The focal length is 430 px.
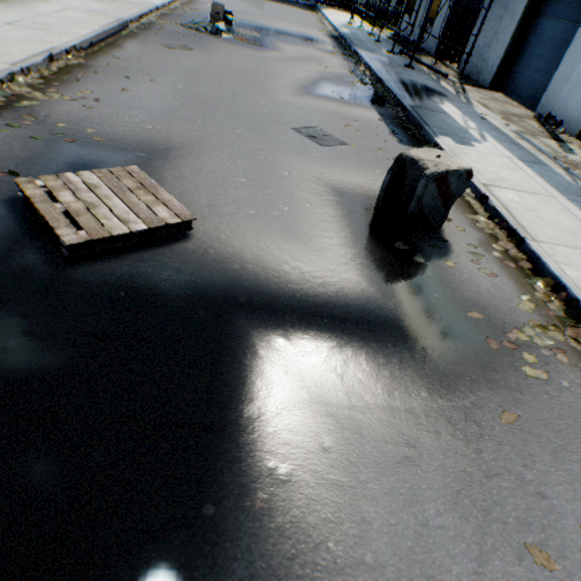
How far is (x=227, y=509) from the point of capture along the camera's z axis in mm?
2350

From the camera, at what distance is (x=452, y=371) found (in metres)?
3.66

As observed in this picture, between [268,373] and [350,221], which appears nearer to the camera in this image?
[268,373]

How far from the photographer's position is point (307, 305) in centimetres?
397

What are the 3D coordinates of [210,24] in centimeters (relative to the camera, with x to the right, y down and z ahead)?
(-298, -982, 1629)

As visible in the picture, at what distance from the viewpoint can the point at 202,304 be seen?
368 centimetres

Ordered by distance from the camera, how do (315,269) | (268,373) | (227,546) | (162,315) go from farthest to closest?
(315,269), (162,315), (268,373), (227,546)

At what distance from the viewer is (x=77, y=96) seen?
7186mm

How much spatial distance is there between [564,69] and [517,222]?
9409mm

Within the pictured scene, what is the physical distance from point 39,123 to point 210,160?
2394 mm

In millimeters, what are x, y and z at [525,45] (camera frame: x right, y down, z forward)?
(7967, -8306, 15077)

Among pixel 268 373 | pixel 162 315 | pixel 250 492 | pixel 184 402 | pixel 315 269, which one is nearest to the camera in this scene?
pixel 250 492

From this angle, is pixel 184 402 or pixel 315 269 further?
pixel 315 269

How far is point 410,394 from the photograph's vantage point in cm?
335

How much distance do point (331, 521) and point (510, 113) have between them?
14081 mm

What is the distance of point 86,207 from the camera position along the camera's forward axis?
425 cm

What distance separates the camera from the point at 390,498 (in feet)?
8.56

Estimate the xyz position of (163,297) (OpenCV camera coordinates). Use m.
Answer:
(-1.08, 0.07, 3.64)

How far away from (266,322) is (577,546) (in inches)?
102

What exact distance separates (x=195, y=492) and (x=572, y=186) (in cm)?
883

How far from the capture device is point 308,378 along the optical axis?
3.26 meters

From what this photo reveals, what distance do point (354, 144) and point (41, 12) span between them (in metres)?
8.91

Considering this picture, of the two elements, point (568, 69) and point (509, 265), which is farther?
point (568, 69)
